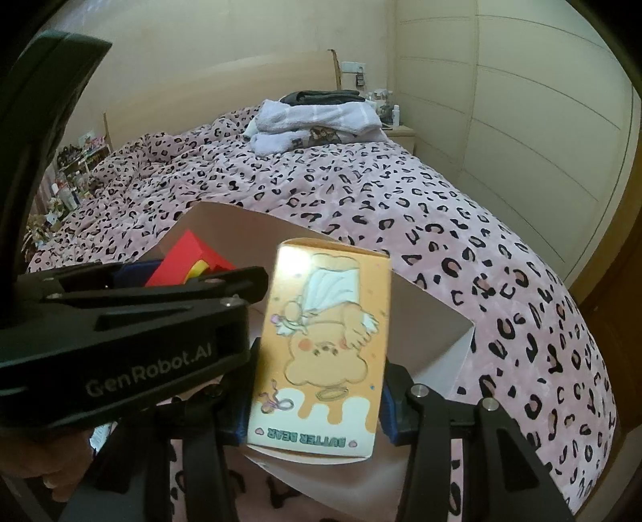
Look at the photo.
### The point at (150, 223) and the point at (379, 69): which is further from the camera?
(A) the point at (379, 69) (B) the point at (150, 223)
A

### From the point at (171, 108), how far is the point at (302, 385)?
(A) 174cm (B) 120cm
A

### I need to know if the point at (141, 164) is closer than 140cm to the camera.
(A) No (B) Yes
B

